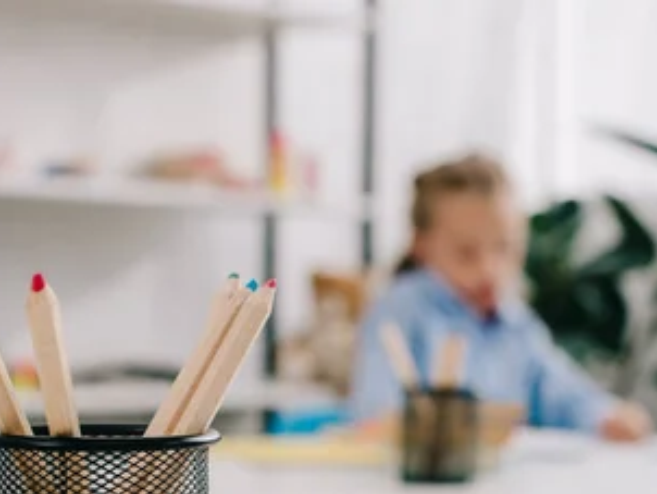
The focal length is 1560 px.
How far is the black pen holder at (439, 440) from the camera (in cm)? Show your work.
Opposite edges: (439, 387), (439, 482)
Actual size parallel to the image plane ≈ 9.9 cm
Apparent size = 482 - 387 = 95 px
Distance from the camera = focal length · actual size / apparent size = 1560 · 9.9 / 95 = 162.6 cm
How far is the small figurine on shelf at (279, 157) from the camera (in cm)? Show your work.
Opposite edges: (278, 131), (278, 191)
Actual size parallel to the image plane ≈ 14.2 cm
Apparent size = 191 - 131 = 60 px
Distance from the camera = focal length · actual size / apparent size = 1560 · 14.2 / 60 = 369.2 cm
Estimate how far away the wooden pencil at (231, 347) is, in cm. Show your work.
Opposite edges: (273, 279), (188, 435)
Actual size parallel to the image plane ≈ 7.9 cm
Apparent size = √((273 - 188)² + (435 - 279)²) = 178 px
Distance from the camera = focal length · actual size / apparent size = 1560 · 7.9 / 178 = 69.2 cm
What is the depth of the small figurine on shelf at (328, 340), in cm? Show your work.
Opposite edges: (356, 272), (333, 392)
Actual size parallel to the image plane ≈ 28.3 cm
Apparent size = √((356 - 333)² + (392 - 272)²) = 122 px
Distance from the camera = focal length · actual size / apparent size = 1560 · 28.3 / 122 = 361.9 cm
